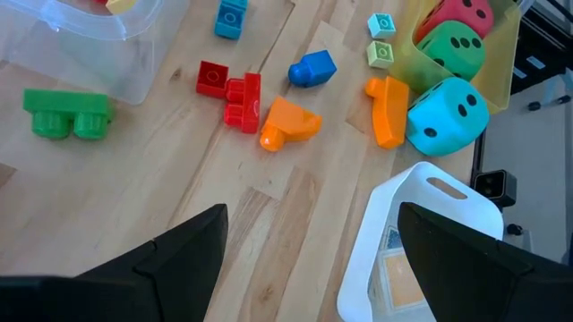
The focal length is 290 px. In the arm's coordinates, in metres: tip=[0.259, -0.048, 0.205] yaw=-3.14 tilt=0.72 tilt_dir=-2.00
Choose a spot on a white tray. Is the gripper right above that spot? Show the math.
White tray: pixel (380, 220)
Going straight down, the gripper lands at: (229, 237)
Error right in the image ≈ 0.160 m
Error up in the image ≈ 0.019 m
Image right, in the arm's axes = (cos(yaw), sin(yaw)) = (cos(-3.14), sin(-3.14)) = (-1.000, -0.002)
Image up, in the arm's axes = (-sin(yaw), cos(yaw)) = (0.002, -1.000)
Move = error right * image right + error up * image up = 0.160 * (-1.000, -0.002) + 0.019 * (0.002, -1.000) = (-0.160, -0.019) m
Goal = tip + move = (0.259, -0.048) + (-0.160, -0.019) = (0.099, -0.067) m
Distance to move = sqrt((-0.160)^2 + (-0.019)^2) = 0.161 m
Lined up (within 0.02 m)? 0.161 >= 0.02, so no
